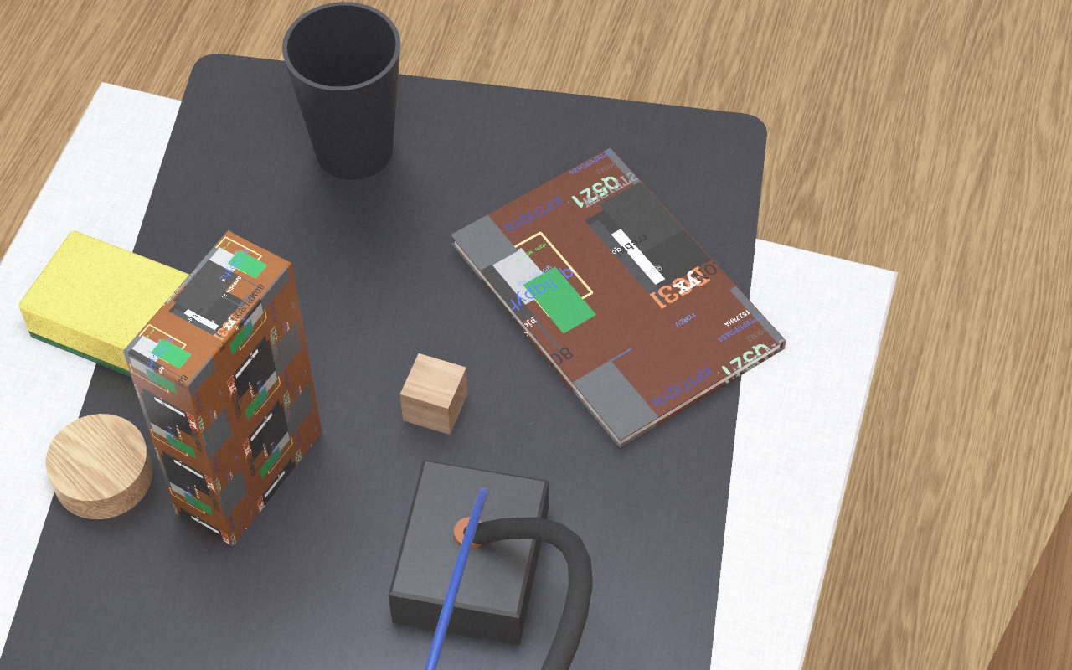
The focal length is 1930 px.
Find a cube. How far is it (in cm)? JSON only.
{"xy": [434, 394], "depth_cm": 113.8}
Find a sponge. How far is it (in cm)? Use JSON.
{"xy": [96, 299], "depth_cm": 116.9}
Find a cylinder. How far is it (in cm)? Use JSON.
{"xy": [99, 466], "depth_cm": 111.9}
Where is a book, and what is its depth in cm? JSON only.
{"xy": [616, 296], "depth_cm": 120.0}
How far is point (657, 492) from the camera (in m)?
1.136
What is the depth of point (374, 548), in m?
1.116
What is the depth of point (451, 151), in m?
1.278
